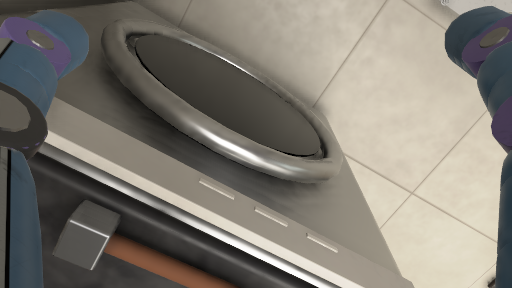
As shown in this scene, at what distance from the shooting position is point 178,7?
1191 millimetres

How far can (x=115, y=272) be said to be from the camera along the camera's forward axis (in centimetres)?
42.2

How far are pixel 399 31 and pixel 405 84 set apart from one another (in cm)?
18.8

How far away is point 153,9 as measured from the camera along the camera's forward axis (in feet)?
3.922

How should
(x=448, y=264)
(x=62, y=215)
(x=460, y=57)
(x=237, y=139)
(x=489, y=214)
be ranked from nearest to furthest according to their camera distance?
1. (x=460, y=57)
2. (x=62, y=215)
3. (x=237, y=139)
4. (x=489, y=214)
5. (x=448, y=264)

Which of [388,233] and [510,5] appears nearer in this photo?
[510,5]

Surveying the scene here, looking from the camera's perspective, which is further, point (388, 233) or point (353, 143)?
point (388, 233)

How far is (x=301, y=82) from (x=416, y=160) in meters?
0.556

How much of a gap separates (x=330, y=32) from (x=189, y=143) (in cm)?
83.8

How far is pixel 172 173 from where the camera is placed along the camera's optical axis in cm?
42.5

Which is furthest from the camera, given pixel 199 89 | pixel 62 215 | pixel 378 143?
pixel 378 143

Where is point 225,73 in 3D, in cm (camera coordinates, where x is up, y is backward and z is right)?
(17.5, -88.6, -7.6)

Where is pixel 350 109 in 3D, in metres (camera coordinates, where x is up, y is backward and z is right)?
(0.127, -1.320, 0.349)

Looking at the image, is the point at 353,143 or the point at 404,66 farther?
the point at 353,143

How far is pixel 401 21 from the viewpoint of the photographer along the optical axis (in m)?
1.194

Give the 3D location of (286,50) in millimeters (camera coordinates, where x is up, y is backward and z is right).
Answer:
(324, -1240, 106)

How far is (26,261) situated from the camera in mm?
60

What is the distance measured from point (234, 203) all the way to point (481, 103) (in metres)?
1.224

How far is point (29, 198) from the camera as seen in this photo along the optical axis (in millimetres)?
69

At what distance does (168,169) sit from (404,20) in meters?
1.068

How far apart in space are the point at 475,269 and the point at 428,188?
1.660 feet

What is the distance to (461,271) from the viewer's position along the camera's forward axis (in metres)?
1.612

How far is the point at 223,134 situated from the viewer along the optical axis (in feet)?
1.790
